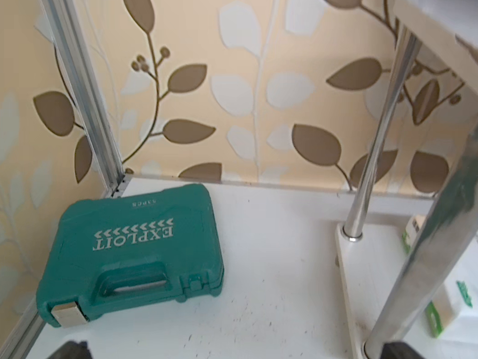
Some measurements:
Say the depth of the teal tool case near (131, 252). Measure in centimeters. Answer in JSON. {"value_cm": 43.4}
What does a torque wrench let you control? How tightly a fastener is turned
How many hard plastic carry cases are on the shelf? There is one.
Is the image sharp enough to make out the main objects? Yes, it's a bit soft and grainy, but the main objects are clear.
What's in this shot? A teal EXPLOIT case lies on a white shelf with metal posts, in front of beige wallpaper with a brown and white leaf pattern.
Can I get the width of the teal tool case near (131, 252) (centimeters)? Answer in JSON. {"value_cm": 23.9}
